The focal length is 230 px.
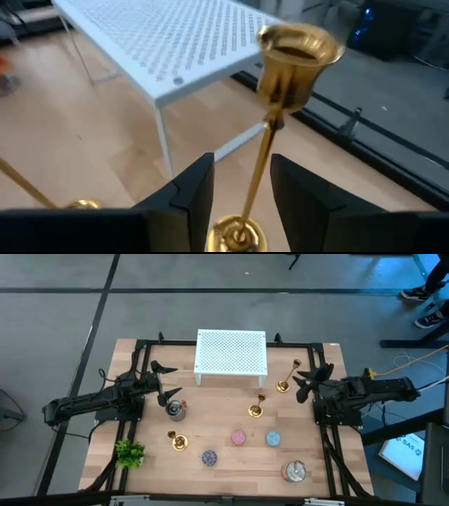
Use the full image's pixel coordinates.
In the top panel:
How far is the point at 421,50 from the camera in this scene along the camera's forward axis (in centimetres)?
214.4

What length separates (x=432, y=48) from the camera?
6.868ft

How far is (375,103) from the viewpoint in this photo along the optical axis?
67.35 inches

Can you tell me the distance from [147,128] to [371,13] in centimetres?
248.3

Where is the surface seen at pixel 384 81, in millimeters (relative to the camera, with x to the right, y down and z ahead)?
(1367, -374, 1920)

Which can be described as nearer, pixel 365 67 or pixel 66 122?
pixel 66 122

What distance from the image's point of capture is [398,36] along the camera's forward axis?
2.011 meters

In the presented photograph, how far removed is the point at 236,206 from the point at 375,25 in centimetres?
250.7

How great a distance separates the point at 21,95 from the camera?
417mm

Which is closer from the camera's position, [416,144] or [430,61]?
[416,144]

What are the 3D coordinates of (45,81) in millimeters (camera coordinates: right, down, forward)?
(-356, -87, 449)

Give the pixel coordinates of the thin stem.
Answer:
[259, 174]

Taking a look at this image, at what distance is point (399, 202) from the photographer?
299 millimetres

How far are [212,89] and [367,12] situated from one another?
7.673 ft

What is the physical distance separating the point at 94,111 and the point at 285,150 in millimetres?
331

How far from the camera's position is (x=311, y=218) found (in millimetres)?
68

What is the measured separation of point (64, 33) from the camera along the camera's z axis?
0.599 m

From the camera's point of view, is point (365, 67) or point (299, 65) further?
point (365, 67)
